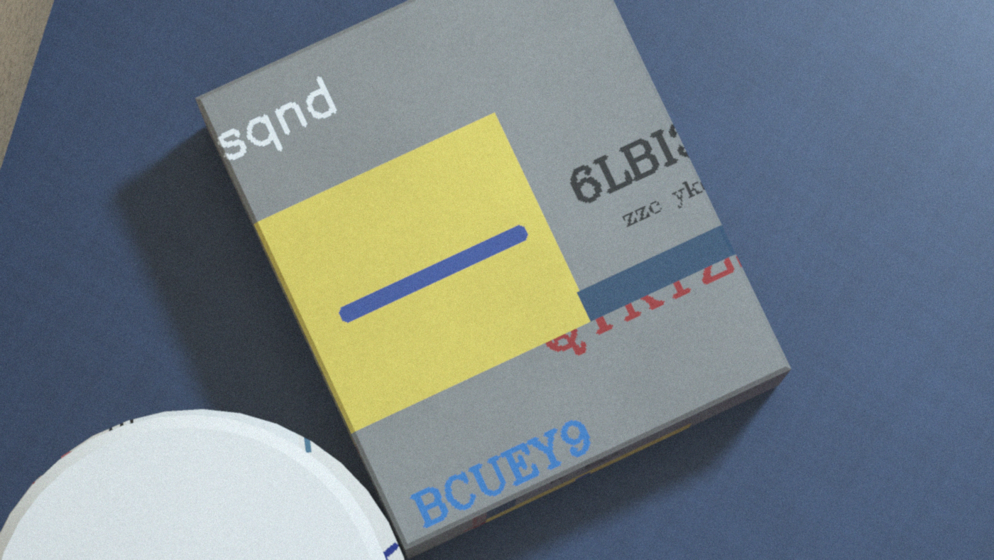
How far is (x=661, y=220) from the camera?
25.35 inches

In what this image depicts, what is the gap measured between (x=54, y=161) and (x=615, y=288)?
10.8 cm

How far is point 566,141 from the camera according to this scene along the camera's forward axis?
646 millimetres

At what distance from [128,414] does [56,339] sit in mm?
19

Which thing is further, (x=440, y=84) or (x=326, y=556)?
(x=440, y=84)

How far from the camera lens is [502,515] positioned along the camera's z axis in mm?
664

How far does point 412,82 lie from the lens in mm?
647

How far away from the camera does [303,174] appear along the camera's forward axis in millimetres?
645

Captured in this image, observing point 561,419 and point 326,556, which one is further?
point 561,419

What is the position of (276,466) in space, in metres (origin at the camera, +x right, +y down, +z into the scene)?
(-0.033, 0.028, 0.549)

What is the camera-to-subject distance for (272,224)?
0.643 m

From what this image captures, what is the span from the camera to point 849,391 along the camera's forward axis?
0.668 meters

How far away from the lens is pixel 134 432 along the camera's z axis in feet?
1.804

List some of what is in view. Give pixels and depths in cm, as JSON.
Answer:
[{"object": "box", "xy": [491, 250], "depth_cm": 64.3}]

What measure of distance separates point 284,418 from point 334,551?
0.121 meters

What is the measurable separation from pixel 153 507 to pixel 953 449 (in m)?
0.178

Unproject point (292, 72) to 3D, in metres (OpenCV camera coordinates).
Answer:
(-0.036, -0.036, 0.647)
